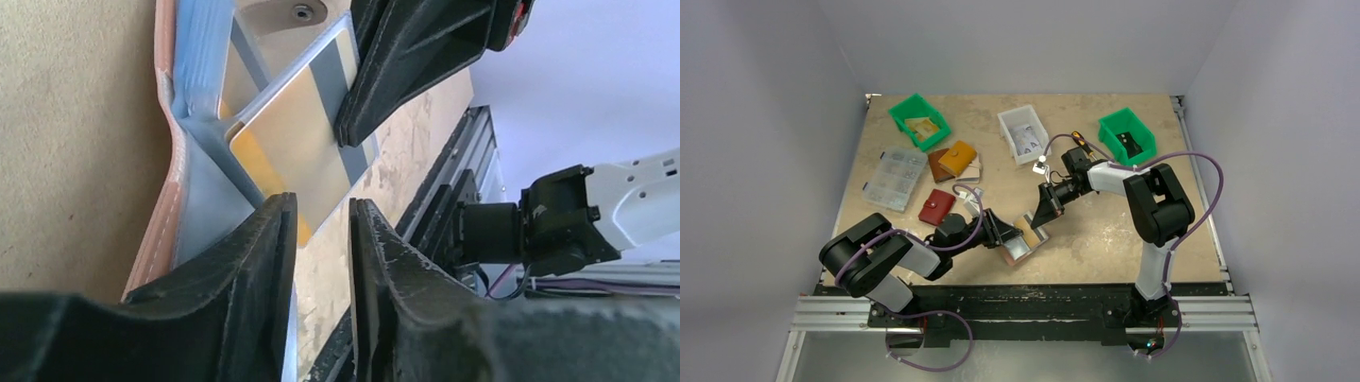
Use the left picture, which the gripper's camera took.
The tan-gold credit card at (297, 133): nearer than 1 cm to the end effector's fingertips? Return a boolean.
false
